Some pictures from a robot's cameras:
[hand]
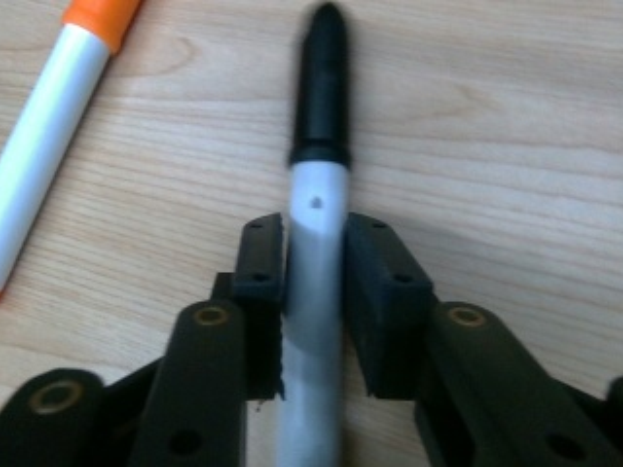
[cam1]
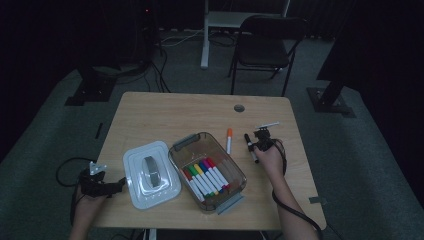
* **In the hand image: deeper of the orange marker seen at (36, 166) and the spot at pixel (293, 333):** the orange marker seen at (36, 166)
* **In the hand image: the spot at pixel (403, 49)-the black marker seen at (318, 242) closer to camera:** the black marker seen at (318, 242)
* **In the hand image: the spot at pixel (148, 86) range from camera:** 12.9 cm
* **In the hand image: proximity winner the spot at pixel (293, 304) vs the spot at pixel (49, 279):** the spot at pixel (293, 304)
